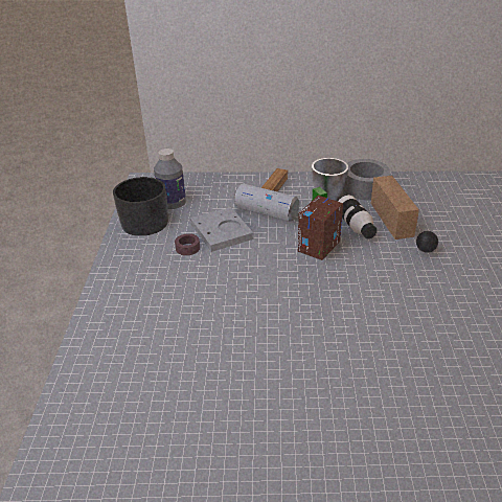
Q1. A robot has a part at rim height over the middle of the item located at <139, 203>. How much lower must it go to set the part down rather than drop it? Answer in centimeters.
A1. approximately 7.5 centimetres

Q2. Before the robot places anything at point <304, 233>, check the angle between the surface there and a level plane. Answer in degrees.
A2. approximately 90 deg

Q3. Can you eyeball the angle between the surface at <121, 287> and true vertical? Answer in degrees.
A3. approximately 90 deg

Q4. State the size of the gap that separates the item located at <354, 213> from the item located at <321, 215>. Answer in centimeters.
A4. approximately 3.1 centimetres

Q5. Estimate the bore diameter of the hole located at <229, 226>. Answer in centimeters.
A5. approximately 4.6 centimetres

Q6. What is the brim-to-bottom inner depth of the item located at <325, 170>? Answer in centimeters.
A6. approximately 7.5 centimetres

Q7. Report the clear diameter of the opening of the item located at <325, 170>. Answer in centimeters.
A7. approximately 7.2 centimetres

